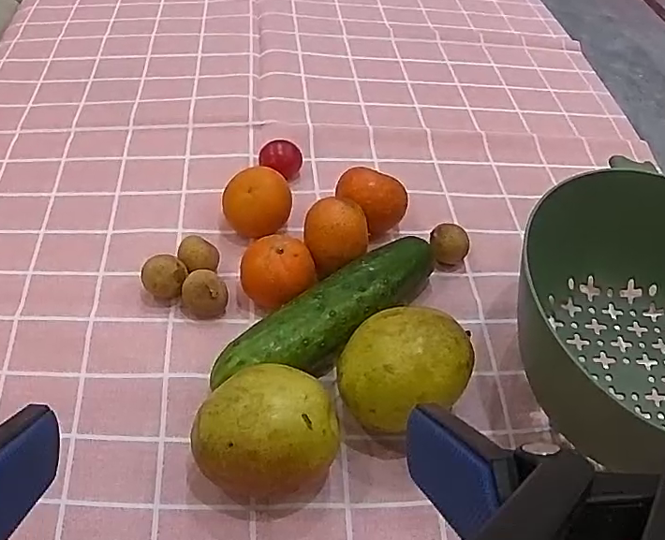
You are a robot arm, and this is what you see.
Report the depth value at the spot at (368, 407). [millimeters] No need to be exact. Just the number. 331
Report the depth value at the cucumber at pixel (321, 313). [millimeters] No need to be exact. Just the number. 371
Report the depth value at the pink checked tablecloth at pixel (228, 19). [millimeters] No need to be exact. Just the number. 662
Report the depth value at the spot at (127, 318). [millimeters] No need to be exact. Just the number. 397
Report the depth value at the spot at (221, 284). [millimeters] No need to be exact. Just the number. 399
